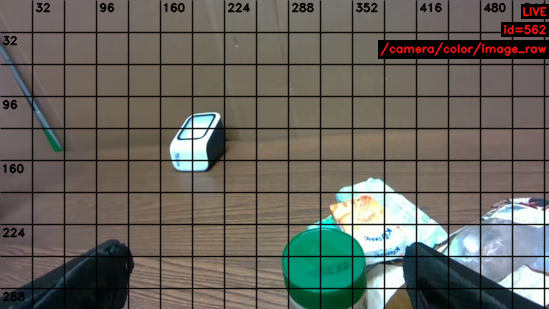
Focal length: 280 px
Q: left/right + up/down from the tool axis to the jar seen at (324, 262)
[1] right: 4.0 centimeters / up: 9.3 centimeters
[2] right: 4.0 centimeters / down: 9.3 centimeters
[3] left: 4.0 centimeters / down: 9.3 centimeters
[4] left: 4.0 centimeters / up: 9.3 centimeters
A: 2
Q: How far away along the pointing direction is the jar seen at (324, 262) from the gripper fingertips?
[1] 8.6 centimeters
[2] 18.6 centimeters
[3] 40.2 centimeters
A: 1
